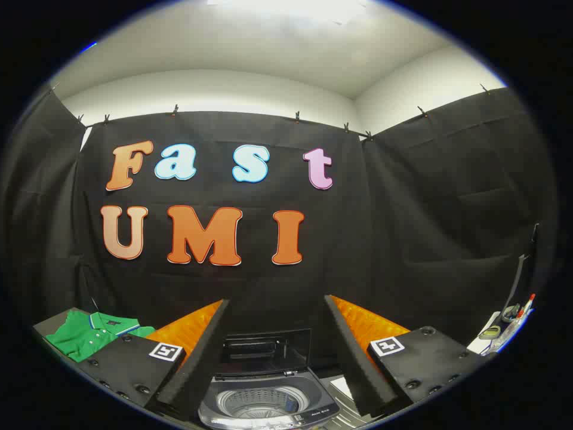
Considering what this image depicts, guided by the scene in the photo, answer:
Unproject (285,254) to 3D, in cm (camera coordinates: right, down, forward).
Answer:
(-0.7, 24.4, 103.0)

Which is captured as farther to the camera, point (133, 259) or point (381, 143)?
point (381, 143)

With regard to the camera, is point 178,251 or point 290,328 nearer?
point 178,251

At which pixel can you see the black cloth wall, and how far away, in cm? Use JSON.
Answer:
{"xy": [425, 239], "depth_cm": 87.0}

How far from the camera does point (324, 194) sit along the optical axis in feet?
3.805

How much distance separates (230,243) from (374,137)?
1.340 metres

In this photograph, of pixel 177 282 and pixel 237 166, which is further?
pixel 237 166

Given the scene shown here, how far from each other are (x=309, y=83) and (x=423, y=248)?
248.3 centimetres

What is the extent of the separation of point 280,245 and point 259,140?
0.725 metres

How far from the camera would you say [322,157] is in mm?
1200

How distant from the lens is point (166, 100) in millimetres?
1062

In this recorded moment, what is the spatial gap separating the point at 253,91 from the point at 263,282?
80.57 inches

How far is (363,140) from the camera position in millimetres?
1358

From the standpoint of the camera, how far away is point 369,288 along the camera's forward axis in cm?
112.7

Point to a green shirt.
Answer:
(92, 334)

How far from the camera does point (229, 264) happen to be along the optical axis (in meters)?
0.935

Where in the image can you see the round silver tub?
(256, 401)

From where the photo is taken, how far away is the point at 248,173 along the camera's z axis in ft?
3.435

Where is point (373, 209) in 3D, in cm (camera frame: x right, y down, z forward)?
(58.2, -4.3, 121.3)

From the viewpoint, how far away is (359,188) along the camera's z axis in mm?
1231
